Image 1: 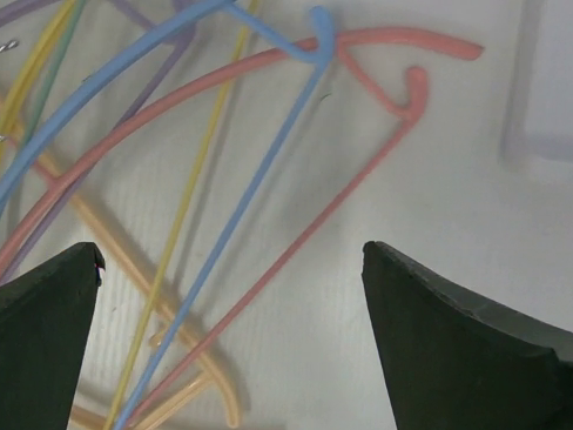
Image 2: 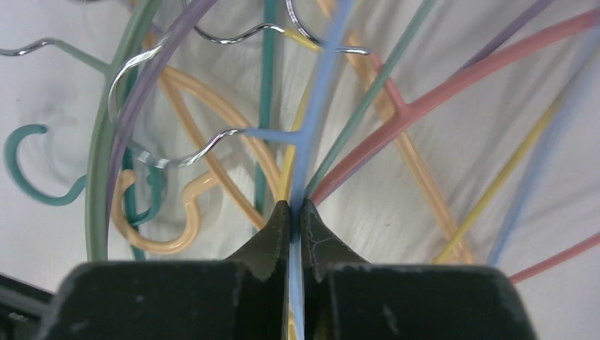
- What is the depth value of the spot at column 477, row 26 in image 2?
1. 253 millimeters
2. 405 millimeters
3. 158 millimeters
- 3
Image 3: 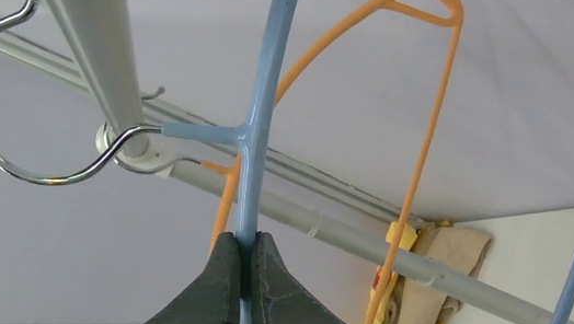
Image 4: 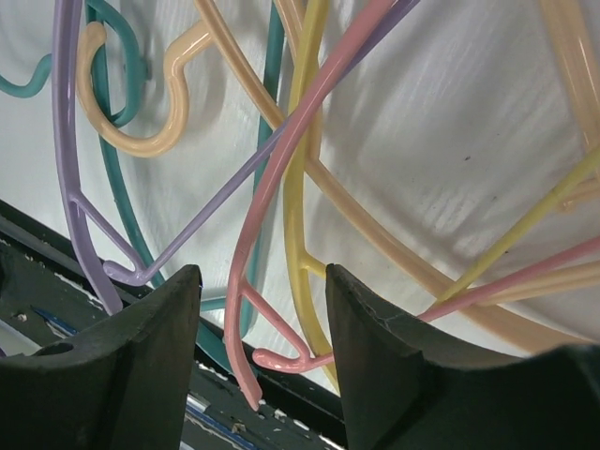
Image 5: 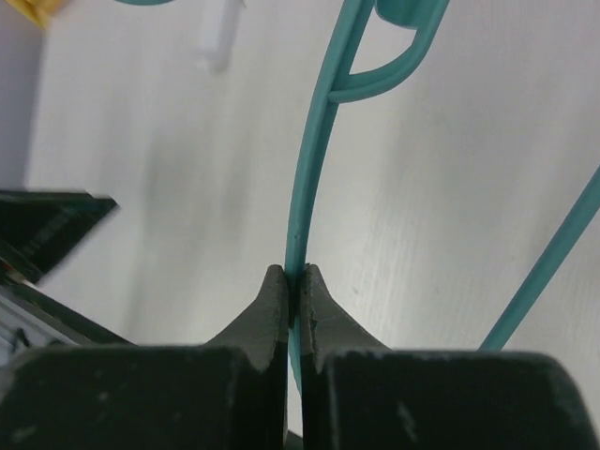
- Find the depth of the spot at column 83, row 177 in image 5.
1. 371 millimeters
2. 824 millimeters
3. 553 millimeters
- 3
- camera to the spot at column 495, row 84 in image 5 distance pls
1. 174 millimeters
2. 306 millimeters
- 2
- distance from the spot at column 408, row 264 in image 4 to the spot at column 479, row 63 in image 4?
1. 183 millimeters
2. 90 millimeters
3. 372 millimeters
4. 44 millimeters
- 2
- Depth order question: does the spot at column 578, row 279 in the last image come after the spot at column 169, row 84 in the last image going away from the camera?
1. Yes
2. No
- 2
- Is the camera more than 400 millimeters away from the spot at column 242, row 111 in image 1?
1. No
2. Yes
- 1
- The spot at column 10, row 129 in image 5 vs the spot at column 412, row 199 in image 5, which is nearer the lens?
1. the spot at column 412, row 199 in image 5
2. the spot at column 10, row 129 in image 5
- 1
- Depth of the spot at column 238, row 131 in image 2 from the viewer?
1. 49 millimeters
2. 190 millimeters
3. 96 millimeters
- 2
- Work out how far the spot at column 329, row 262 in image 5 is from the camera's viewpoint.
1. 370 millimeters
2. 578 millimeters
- 1
